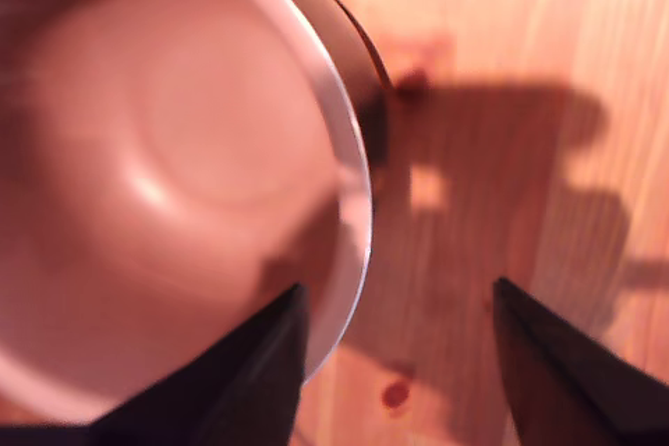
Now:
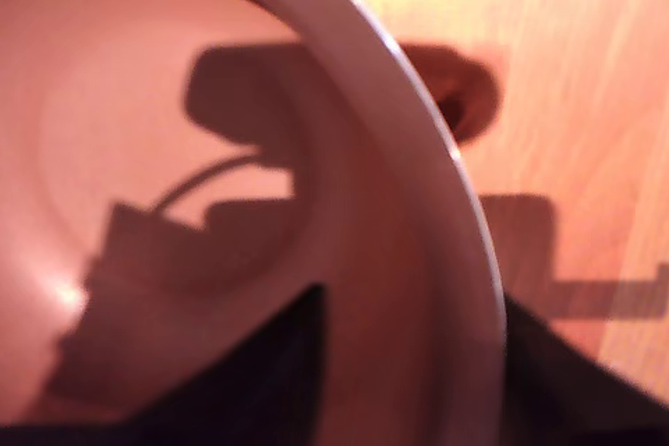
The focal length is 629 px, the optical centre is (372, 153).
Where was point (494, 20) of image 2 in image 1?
[445, 12]
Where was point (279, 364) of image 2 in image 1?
on the gripper
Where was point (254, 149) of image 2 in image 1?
moved
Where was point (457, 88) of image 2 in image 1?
[421, 62]
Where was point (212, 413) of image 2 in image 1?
on the gripper
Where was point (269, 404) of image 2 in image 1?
on the gripper
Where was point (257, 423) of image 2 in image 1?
on the gripper
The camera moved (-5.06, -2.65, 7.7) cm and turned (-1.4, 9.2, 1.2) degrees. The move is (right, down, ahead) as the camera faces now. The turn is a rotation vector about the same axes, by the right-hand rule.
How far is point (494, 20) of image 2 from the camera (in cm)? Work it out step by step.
Match in image 1: (445, 12)
Lens distortion: small
Corrected for the turn = (445, 12) rotated by (1.4, -9.2, -1.2) degrees = (341, -4)
Disparity in x = 341 − 494 = -153 px
Pixels from centre = 341 − 372 = -31 px
Depth = (focal length × move right − pixels from centre × move ahead) / disparity = (629 × (-5.06) − (-31) × 7.7) / (-153) = (-3182.74 − (-238.7)) / (-153) = -2944.04 / (-153) = 19.2 cm
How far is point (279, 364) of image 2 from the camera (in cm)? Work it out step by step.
Match in image 1: it moves with the camera, so can't triangulate
Depth ≈ 9.6 cm
